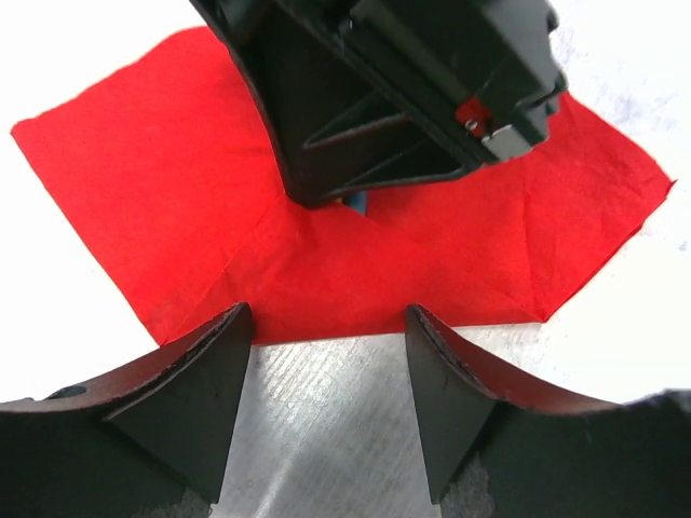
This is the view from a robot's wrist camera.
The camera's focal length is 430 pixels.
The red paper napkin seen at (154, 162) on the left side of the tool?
Yes.
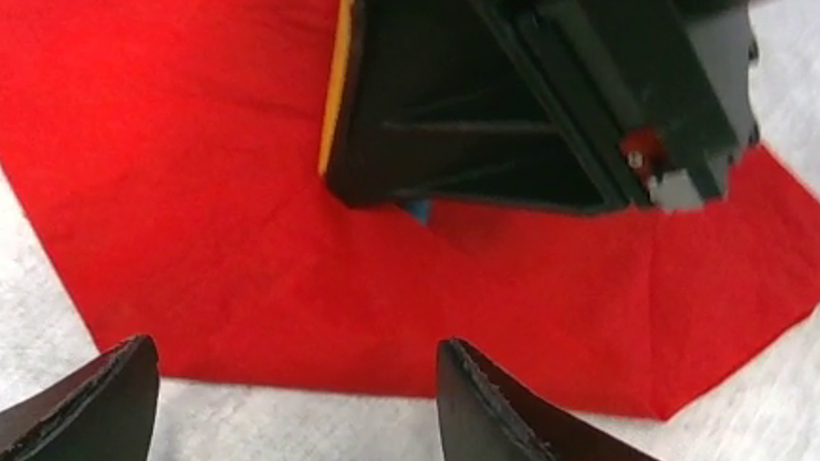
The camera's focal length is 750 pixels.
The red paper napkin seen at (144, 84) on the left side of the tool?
Yes.
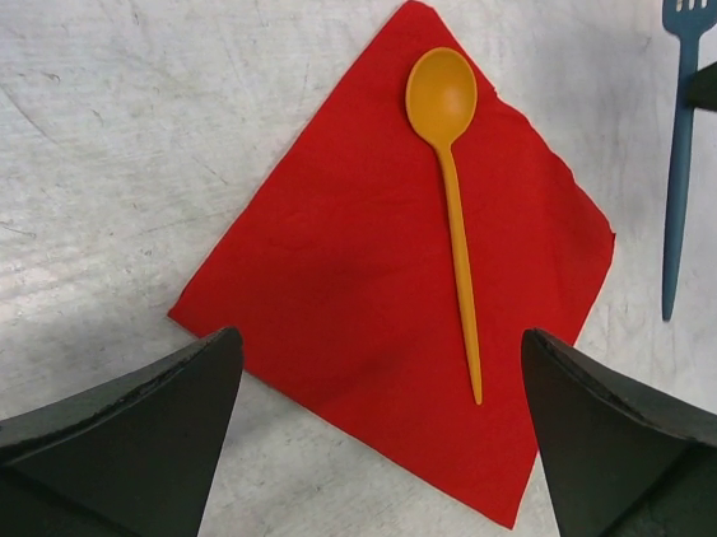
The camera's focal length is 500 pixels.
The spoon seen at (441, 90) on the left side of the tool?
No.
